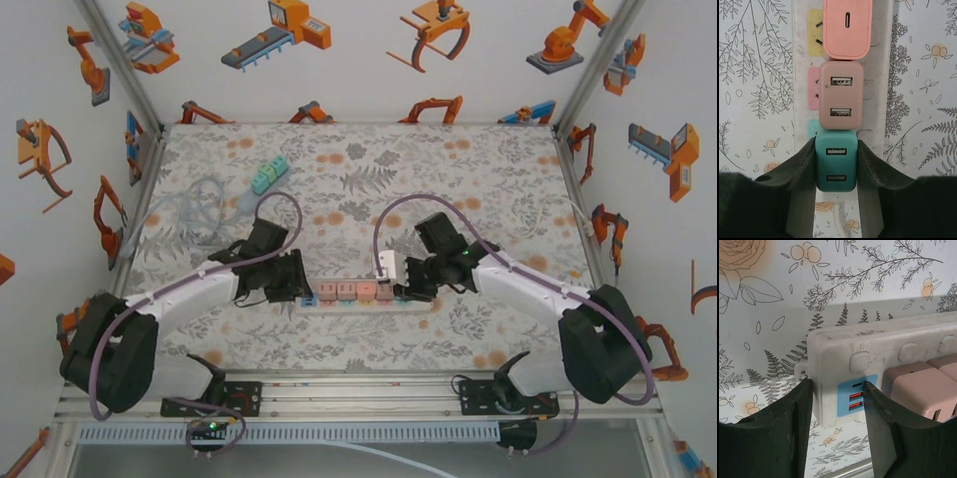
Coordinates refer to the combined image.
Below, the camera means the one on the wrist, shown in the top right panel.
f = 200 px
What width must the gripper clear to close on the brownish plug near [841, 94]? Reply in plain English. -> Looks like 2.6 centimetres.
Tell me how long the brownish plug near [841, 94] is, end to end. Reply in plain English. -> 4.0 centimetres or so.
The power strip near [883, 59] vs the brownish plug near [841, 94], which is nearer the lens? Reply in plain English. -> Pretty sure it's the brownish plug.
